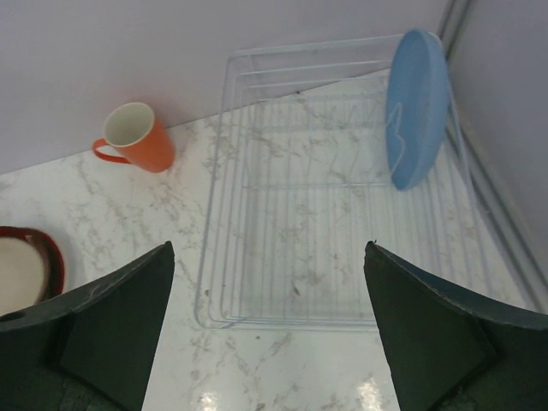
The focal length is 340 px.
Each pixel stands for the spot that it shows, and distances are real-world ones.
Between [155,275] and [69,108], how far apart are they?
532 mm

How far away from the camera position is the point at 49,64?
461 mm

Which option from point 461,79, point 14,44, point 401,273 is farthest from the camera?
point 461,79

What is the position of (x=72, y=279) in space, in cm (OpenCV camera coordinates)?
(-31.9, 11.7, 52.9)

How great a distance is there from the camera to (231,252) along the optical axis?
1.658ft

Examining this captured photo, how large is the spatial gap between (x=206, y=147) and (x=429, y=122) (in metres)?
0.37

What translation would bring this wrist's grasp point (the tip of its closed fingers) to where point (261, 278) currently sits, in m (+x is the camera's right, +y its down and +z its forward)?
(-0.014, 0.084, 0.333)

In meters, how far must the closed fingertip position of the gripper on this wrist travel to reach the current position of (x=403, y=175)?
0.34

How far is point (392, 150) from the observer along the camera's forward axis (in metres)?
0.49

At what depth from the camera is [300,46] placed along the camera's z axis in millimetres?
518

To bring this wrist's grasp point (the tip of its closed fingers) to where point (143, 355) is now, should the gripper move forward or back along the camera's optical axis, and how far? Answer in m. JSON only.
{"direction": "back", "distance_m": 0.035}

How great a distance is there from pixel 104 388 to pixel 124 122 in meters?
0.52

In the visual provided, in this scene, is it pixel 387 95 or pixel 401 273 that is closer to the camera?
pixel 401 273

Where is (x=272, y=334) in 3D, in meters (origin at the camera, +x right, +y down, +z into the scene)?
(0.000, 0.173, 0.450)

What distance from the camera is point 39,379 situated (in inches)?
2.54

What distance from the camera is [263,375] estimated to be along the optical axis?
0.43m

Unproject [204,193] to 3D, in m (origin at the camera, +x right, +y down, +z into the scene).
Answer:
(-0.113, -0.022, 0.555)

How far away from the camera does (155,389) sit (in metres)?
0.45

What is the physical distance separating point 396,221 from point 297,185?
0.16 m

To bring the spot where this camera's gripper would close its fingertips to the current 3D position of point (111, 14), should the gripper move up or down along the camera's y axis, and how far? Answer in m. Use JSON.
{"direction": "up", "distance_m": 0.263}

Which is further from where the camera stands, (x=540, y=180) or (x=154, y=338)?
(x=540, y=180)

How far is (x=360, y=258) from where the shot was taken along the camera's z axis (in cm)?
47.1

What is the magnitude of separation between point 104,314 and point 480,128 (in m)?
0.60

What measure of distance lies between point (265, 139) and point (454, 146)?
0.987 ft

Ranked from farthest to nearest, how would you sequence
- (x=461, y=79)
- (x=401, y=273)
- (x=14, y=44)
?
(x=461, y=79) → (x=14, y=44) → (x=401, y=273)

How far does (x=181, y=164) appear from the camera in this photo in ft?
1.92

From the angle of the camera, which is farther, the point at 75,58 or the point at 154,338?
the point at 75,58
